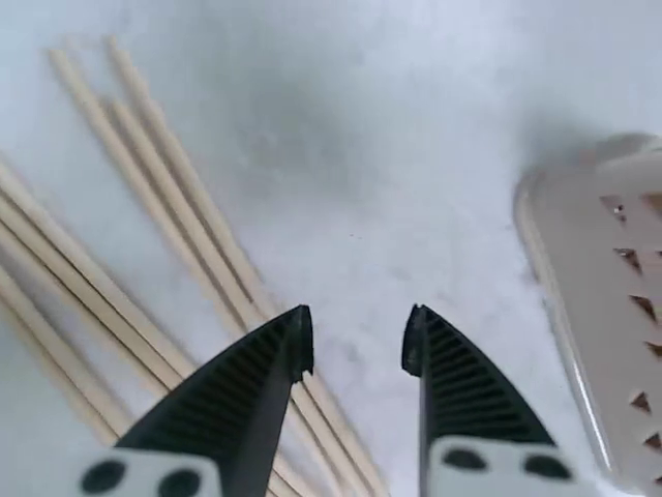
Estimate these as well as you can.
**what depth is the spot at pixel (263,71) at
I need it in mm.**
170 millimeters

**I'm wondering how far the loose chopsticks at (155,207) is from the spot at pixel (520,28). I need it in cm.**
15.4 centimeters

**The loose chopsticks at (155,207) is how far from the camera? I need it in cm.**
16.6 centimeters

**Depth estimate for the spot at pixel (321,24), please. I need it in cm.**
17.2 centimeters

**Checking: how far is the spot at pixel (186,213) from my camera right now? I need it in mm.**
167 millimeters

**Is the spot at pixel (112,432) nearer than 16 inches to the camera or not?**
yes

